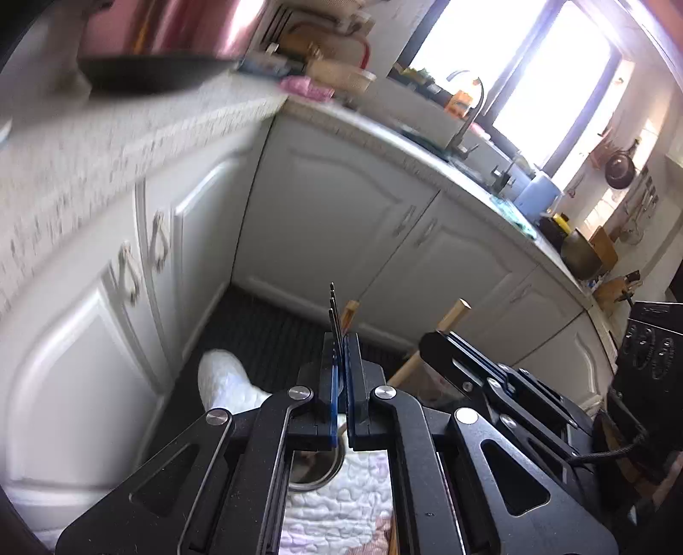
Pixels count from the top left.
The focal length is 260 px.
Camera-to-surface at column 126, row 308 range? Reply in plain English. 275 millimetres or so.
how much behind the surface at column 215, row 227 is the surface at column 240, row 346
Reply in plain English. Just about 309 millimetres.
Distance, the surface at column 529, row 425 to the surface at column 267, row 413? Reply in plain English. 104 millimetres or so.
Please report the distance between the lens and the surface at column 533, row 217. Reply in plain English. Estimated at 926 millimetres.
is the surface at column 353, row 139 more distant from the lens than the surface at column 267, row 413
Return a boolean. true
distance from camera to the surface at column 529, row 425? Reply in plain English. I'd say 75 millimetres.
